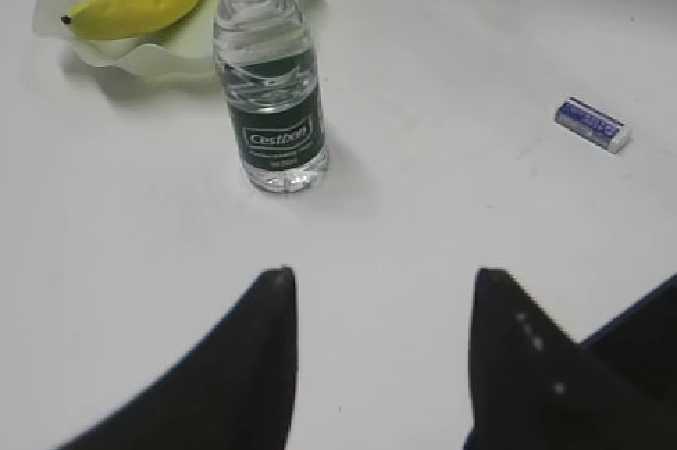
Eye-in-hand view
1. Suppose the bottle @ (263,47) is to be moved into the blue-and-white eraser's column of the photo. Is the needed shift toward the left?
no
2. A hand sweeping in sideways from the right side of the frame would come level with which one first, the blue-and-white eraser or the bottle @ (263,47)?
the blue-and-white eraser
